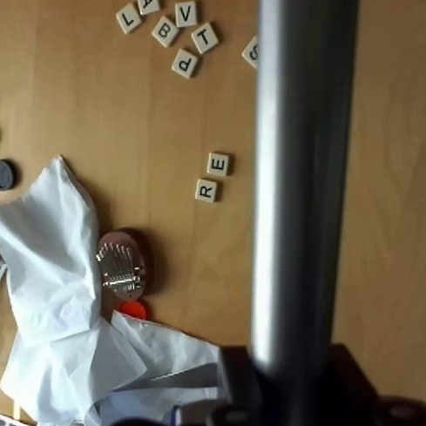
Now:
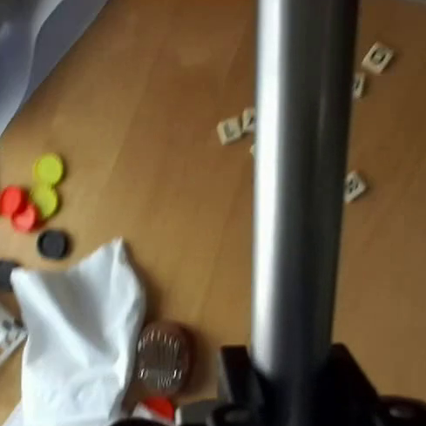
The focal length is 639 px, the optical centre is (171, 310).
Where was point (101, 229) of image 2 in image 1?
[40, 150]
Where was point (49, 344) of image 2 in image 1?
[25, 271]
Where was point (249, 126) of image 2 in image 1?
[146, 8]
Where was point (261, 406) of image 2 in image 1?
on the gripper
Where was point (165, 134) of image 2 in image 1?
[71, 37]
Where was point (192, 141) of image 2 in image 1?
[98, 38]
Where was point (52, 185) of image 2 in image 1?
out of view
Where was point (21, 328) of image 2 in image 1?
out of view
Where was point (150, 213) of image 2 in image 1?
[79, 124]
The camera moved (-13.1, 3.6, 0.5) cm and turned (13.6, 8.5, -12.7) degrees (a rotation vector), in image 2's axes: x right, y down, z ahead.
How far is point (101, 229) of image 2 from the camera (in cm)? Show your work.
In image 1: (40, 150)
Lens distortion: small
With the camera's turn undone = (40, 150) rotated by (-13.6, -8.5, 12.7) degrees = (-33, 266)
Parallax in x = -33 - 101 = -134 px
Pixels from centre = -33 - 171 = -204 px
Depth = (focal length × move right - pixels from centre × move ahead) / parallax = (639 × (-13.1) - (-204) × 0.5) / (-134) = (-8370.9 - (-102)) / (-134) = -8268.9 / (-134) = 61.7 cm
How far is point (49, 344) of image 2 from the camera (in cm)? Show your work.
In image 1: (25, 271)
Lens distortion: small
With the camera's turn undone = (25, 271) rotated by (-13.6, -8.5, 12.7) degrees = (-84, 380)
Parallax in x = -84 - 49 = -133 px
Pixels from centre = -84 - 171 = -255 px
Depth = (focal length × move right - pixels from centre × move ahead) / parallax = (639 × (-13.1) - (-255) × 0.5) / (-133) = (-8370.9 - (-127.5)) / (-133) = -8243.4 / (-133) = 62.0 cm
